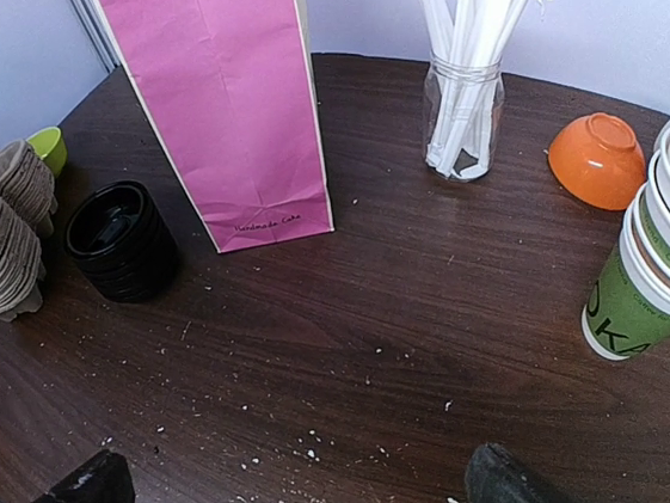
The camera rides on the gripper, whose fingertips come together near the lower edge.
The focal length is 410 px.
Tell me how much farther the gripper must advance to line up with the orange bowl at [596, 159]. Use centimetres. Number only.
25.6

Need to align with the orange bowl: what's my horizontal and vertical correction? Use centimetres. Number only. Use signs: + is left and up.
-28.9, 5.5

